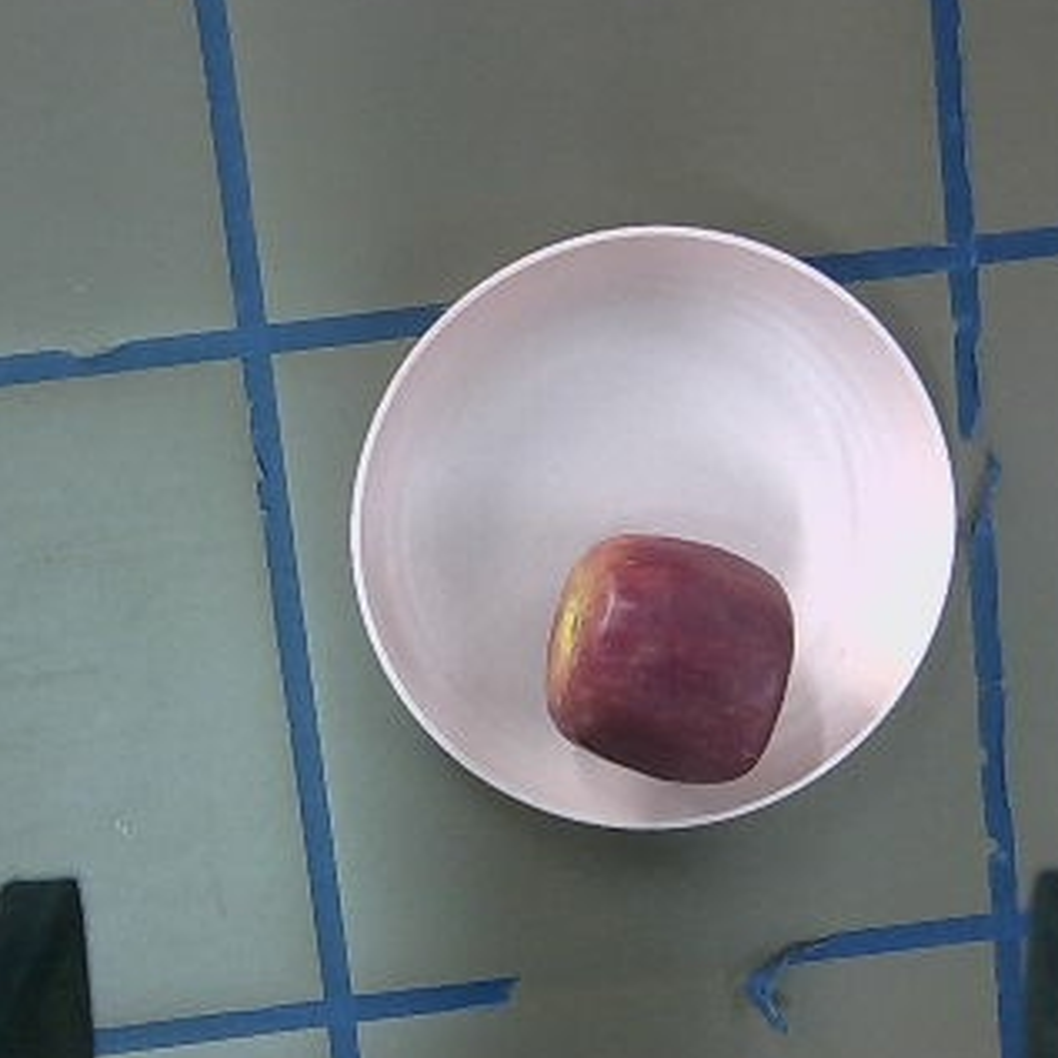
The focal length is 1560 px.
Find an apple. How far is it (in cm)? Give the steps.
Location: (669, 642)
Edge pixels: (552, 628), (785, 687)
Span in the image = sqrt((785 - 552)^2 + (687 - 628)^2) = 240 px
Physical span ≈ 7.3 cm
Distance from the camera = focal length * physical span / span in the image = 1560 * 7.3 / 240 = 47.5 cm
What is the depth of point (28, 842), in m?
0.536
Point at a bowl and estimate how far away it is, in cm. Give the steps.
Location: (662, 382)
Edge pixels: (438, 742), (866, 315)
Span in the image = sqrt((866 - 438)^2 + (742 - 315)^2) = 605 px
Physical span ≈ 19.3 cm
Distance from the camera = focal length * physical span / span in the image = 1560 * 19.3 / 605 = 49.8 cm
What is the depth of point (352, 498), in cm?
52.4
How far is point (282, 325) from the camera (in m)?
0.515
